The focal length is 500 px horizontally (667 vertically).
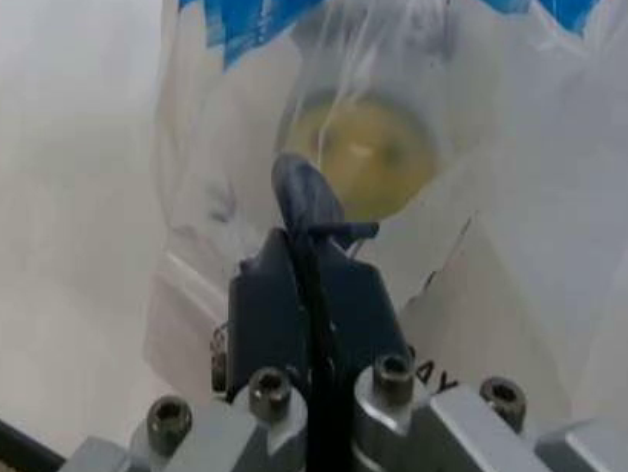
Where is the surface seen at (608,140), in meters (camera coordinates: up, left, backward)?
(0.050, -0.205, -0.383)

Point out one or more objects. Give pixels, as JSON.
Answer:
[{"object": "bag", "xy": [429, 155]}]

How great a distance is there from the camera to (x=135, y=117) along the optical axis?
497 mm

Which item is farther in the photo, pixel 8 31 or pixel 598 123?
pixel 8 31

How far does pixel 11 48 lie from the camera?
53.4 centimetres

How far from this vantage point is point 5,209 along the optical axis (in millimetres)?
580

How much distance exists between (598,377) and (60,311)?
1.818 feet

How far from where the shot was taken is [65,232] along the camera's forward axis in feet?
1.821

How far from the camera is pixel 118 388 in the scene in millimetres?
569

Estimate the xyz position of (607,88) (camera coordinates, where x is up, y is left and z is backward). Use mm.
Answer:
(77, -201, -378)

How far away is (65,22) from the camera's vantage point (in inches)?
19.87

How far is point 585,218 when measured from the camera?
0.395 m

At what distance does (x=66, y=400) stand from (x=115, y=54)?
34.0 cm

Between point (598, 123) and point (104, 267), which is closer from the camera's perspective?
point (598, 123)

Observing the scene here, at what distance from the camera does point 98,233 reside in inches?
21.21

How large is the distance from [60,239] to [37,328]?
4.28 inches

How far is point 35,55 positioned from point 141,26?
15.0cm
